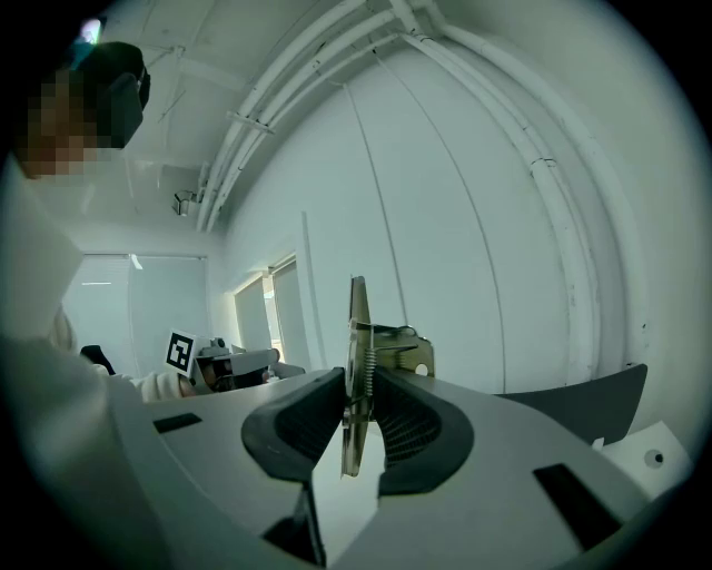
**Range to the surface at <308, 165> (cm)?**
90.1 centimetres

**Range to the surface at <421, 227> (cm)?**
53.5 centimetres

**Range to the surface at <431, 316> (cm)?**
51.9 centimetres

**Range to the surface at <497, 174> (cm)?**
36.5 centimetres

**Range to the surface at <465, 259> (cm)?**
45.2 centimetres

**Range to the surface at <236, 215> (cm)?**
172.9 centimetres

